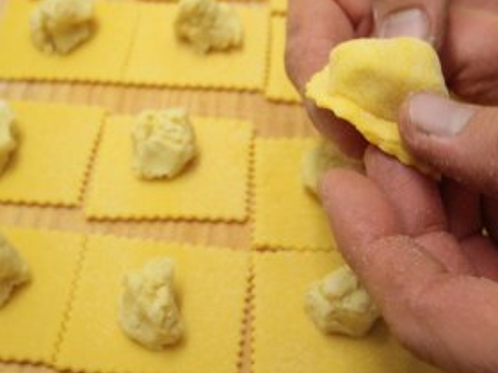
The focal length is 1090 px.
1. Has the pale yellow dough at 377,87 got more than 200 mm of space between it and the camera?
Yes
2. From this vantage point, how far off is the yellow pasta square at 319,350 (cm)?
31.4 cm
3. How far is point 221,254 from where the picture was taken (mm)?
335 mm
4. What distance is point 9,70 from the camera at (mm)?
388 mm
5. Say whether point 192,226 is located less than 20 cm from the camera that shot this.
No
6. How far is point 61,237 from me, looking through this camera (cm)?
33.9 cm
